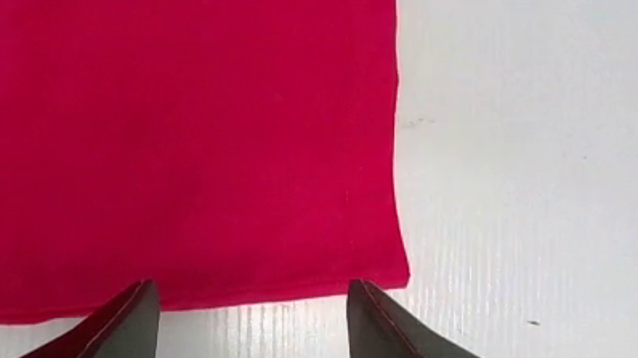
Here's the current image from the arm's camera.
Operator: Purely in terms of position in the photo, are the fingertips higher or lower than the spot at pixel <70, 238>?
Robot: lower
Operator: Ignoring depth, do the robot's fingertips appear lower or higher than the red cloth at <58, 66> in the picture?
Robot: lower
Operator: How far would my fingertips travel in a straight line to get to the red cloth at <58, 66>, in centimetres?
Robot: 14.2
